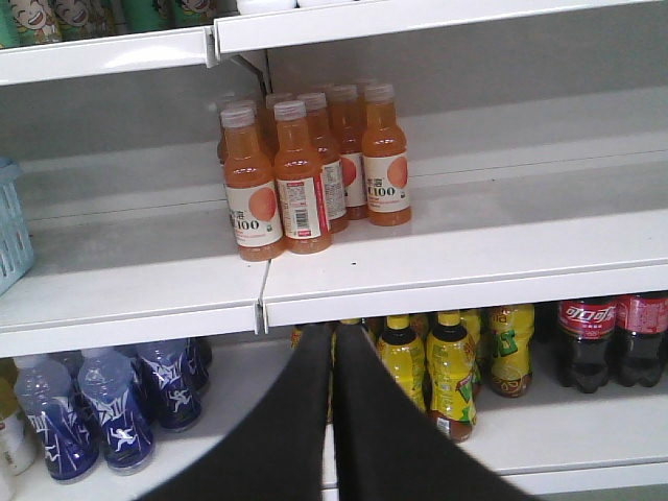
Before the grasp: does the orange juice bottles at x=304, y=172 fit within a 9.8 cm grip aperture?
yes

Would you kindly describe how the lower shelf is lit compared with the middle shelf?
The lower shelf is more shadowed, while the middle shelf is brighter.

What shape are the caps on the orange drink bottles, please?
Round, like short cylinders

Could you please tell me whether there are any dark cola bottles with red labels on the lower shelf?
Yes, there are dark cola bottles with red labels at the right of the lower shelf.

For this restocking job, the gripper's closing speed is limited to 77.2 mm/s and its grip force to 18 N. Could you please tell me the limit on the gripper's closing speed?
77.2 mm/s

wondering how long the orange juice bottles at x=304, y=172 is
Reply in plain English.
About 19.9 cm, I think.

